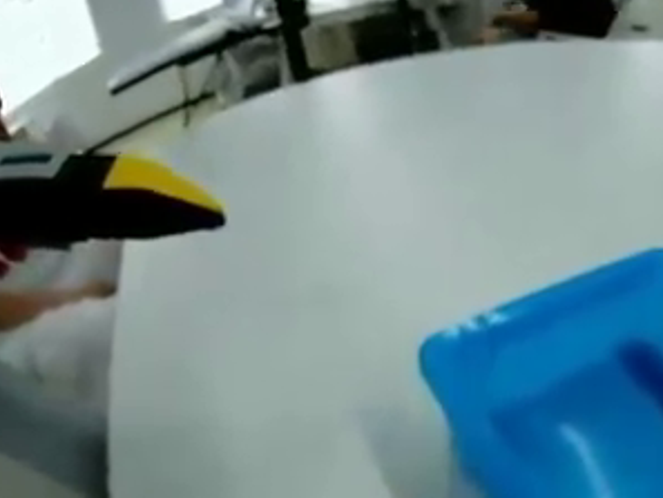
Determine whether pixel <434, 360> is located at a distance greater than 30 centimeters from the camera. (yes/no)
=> No.
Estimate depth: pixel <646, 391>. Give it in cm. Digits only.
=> 16.4
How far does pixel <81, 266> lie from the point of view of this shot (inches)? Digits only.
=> 34.2
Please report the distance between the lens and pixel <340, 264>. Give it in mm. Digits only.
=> 289
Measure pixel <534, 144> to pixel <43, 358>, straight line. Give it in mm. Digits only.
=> 719
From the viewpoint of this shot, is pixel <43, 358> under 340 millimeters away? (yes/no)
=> No.
